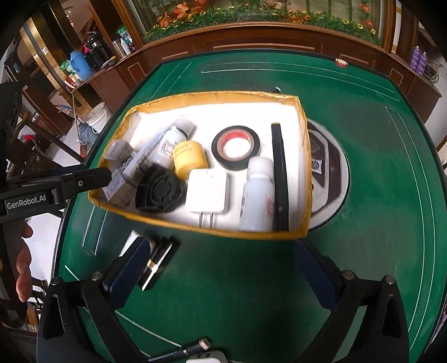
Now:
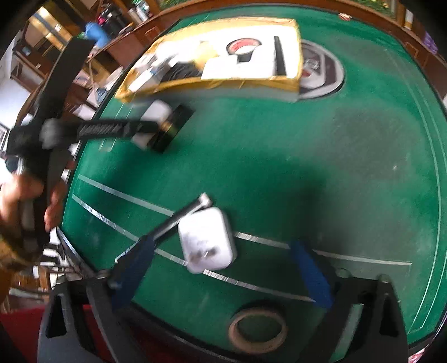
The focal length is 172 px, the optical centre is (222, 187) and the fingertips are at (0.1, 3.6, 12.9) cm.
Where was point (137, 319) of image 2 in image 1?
out of view
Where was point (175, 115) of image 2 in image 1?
[159, 252]
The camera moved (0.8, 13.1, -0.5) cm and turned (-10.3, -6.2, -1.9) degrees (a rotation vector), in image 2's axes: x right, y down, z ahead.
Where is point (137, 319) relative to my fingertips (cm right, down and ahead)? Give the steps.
Match in image 1: out of view, so can't triangulate
Depth ≈ 14.6 cm
Right of the camera ≈ -10.6 cm
Down from the camera ≈ 16.4 cm
From the fingertips = (right, down, depth) - fingertips = (-10.6, 16.4, 14.6) - (0.1, 3.6, 12.9) = (-10.7, 12.8, 1.7) cm
Between the fingers? no
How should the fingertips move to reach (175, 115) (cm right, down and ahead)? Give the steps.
Match in image 1: (159, 252)
Lens distortion: too large to triangulate
Depth ≈ 19.9 cm
Right of the camera ≈ -5.9 cm
Down from the camera ≈ -9.2 cm
From the fingertips = (right, down, depth) - fingertips = (-5.9, -9.2, 19.9) - (0.1, 3.6, 12.9) = (-6.0, -12.8, 7.0) cm
Between the fingers? no
